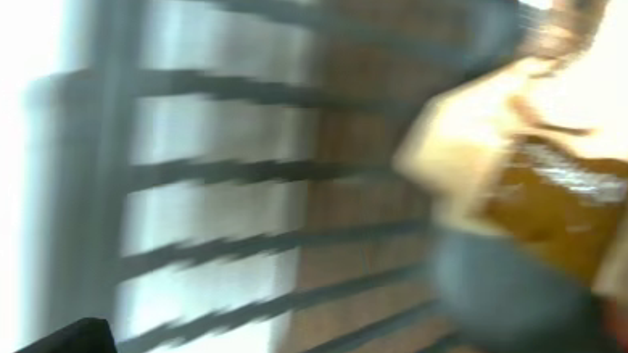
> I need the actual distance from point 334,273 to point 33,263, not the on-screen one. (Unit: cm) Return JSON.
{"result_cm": 15.0}
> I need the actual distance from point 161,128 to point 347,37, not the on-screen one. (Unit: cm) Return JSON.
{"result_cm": 10.4}
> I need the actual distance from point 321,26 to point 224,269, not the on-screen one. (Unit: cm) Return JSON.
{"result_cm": 12.6}
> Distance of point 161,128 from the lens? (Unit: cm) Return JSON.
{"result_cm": 22.1}
